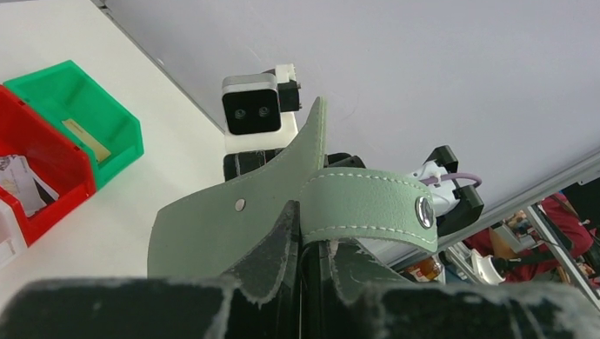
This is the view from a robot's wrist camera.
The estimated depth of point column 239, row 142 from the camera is 12 inches.
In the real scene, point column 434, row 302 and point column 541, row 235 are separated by 46 inches, point to point.
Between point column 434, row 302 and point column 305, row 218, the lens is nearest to point column 434, row 302.
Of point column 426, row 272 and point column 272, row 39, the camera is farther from point column 426, row 272.
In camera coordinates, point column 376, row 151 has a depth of 35 inches.
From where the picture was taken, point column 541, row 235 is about 39 inches away.
